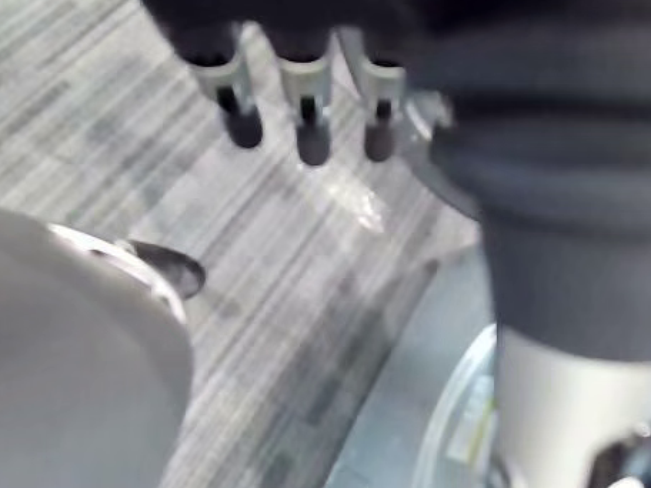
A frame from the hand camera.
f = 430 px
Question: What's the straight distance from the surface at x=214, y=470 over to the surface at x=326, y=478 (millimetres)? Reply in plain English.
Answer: The surface at x=214, y=470 and the surface at x=326, y=478 are 151 mm apart.

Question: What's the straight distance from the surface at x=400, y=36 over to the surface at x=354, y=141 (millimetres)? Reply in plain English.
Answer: The surface at x=400, y=36 and the surface at x=354, y=141 are 654 mm apart.

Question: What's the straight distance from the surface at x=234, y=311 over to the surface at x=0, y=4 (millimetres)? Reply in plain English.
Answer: The surface at x=234, y=311 and the surface at x=0, y=4 are 475 mm apart.

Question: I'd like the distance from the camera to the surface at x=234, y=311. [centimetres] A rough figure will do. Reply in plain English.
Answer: In camera coordinates, the surface at x=234, y=311 has a depth of 59 cm.

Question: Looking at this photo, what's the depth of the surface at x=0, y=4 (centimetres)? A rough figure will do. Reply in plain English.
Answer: Looking through the camera, the surface at x=0, y=4 is about 55 cm away.

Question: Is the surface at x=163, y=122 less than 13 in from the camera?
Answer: Nope.

